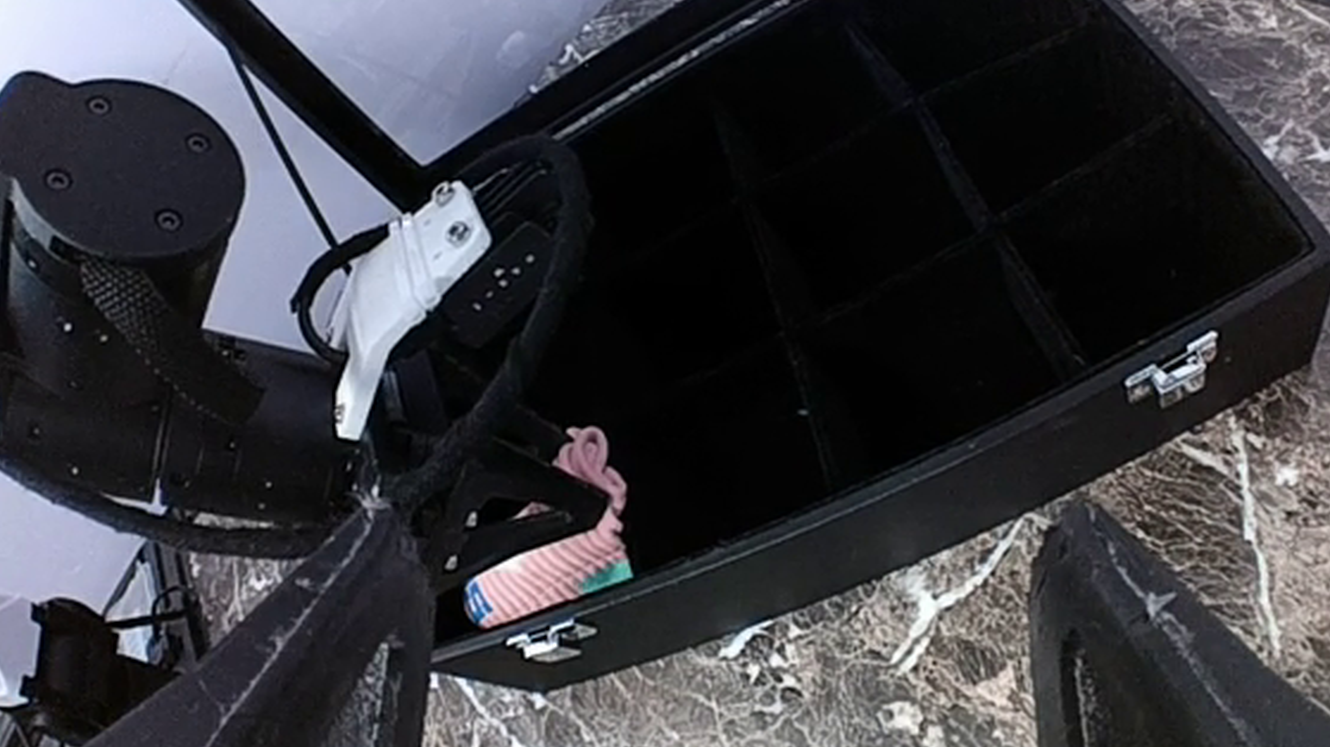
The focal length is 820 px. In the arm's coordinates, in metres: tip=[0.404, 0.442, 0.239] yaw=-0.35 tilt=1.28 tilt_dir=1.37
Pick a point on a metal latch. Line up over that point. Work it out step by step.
Metal latch: at (550, 648)
Going straight down, the gripper lands at: (1026, 707)
Offset right in the picture: about -0.158 m
Offset up in the picture: about 0.027 m
Picture right, in the arm's axes = (cos(yaw), sin(yaw)) = (cos(-0.35), sin(-0.35)) = (0.939, -0.343)
Picture up, in the arm's axes = (-sin(yaw), cos(yaw)) = (0.343, 0.939)
Move = offset right * picture right + offset up * picture up = -0.158 * (0.939, -0.343) + 0.027 * (0.343, 0.939) = (-0.139, 0.080) m
New position = tip + move = (0.404, 0.442) + (-0.139, 0.080) = (0.265, 0.522) m
Distance to move = sqrt((-0.139)^2 + 0.080^2) = 0.160 m
Already lined up (within 0.02 m)? 0.160 >= 0.02, so no
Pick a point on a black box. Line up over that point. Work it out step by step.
Black box: at (888, 91)
Going straight down, the gripper lands at: (1026, 707)
Offset right in the picture: about -0.010 m
Offset up in the picture: about 0.249 m
Picture right, in the arm's axes = (cos(yaw), sin(yaw)) = (cos(-0.35), sin(-0.35)) = (0.939, -0.343)
Picture up, in the arm's axes = (-sin(yaw), cos(yaw)) = (0.343, 0.939)
Move = offset right * picture right + offset up * picture up = -0.010 * (0.939, -0.343) + 0.249 * (0.343, 0.939) = (0.076, 0.237) m
New position = tip + move = (0.404, 0.442) + (0.076, 0.237) = (0.480, 0.679) m
Distance to move = sqrt(0.076^2 + 0.237^2) = 0.249 m
Already lined up (within 0.02 m)? 0.249 >= 0.02, so no
